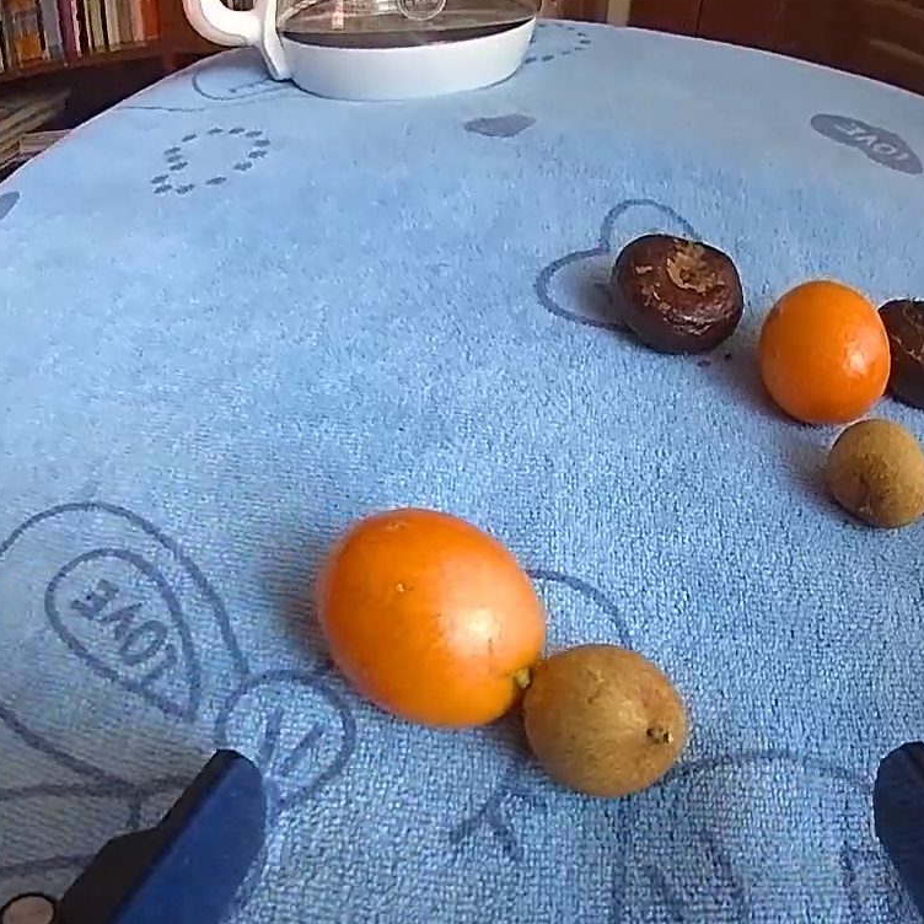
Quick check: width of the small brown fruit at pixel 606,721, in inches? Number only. 1.0
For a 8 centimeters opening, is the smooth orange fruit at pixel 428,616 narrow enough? yes
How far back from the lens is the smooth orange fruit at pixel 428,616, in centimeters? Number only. 11.9
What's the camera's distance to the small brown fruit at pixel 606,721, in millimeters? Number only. 120
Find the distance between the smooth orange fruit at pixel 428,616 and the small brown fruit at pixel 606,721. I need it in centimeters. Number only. 3.3
